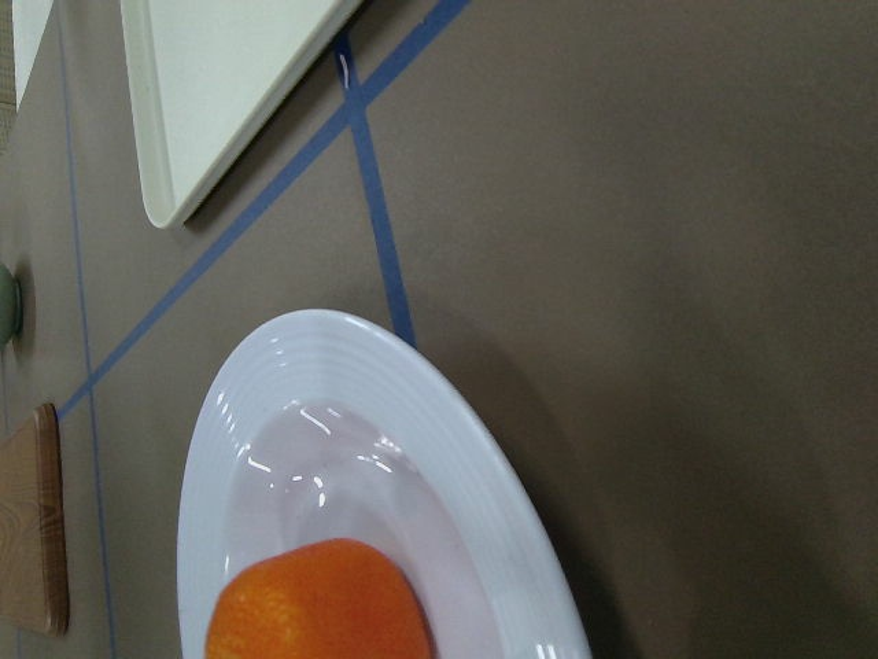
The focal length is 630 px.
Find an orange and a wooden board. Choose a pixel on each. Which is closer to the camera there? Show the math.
Orange: pixel (331, 597), depth ~ 18.6 cm
Wooden board: pixel (34, 604), depth ~ 62.2 cm
Compare the depths: 18.6 < 62.2
Answer: orange
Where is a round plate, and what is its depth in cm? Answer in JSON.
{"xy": [334, 433], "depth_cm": 21.6}
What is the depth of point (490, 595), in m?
0.15
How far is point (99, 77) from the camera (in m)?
0.51
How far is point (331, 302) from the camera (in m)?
0.26
